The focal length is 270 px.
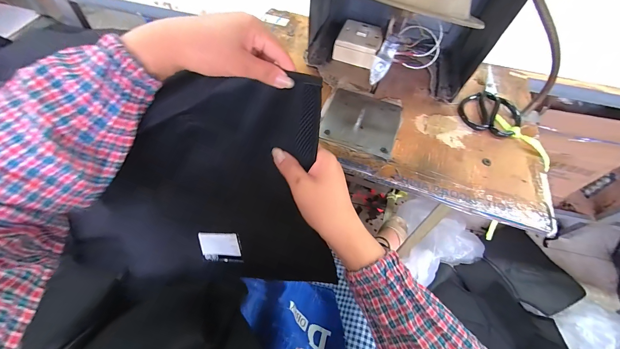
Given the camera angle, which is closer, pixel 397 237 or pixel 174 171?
pixel 174 171

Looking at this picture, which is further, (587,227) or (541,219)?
(587,227)

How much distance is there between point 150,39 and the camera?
0.23m

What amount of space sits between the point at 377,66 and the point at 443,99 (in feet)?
0.85

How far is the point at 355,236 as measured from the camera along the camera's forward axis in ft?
0.87

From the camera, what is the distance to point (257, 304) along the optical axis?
450 millimetres

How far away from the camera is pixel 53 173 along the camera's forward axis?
20.7 cm

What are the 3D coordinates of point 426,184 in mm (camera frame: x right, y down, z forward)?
(178, 15, 407)

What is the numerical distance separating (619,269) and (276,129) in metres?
1.61

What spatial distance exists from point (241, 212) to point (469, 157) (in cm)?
37.9

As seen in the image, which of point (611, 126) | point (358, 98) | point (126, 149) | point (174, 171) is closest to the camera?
point (126, 149)

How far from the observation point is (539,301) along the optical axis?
995 mm

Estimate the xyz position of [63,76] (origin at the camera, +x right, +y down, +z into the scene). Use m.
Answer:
(-0.187, -0.074, 0.203)

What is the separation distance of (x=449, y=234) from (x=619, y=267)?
0.86 m

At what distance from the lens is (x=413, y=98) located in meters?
0.51

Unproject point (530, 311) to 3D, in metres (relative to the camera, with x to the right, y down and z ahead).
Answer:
(0.842, 0.524, 1.020)

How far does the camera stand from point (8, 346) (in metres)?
0.18

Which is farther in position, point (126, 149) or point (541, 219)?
point (541, 219)

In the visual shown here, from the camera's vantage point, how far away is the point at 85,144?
8.81 inches

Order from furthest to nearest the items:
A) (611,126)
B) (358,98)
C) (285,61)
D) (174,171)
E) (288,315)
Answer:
(611,126), (358,98), (288,315), (174,171), (285,61)

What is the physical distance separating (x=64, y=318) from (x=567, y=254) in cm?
168.3

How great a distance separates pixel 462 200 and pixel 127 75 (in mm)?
435

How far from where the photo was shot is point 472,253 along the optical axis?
1051 mm
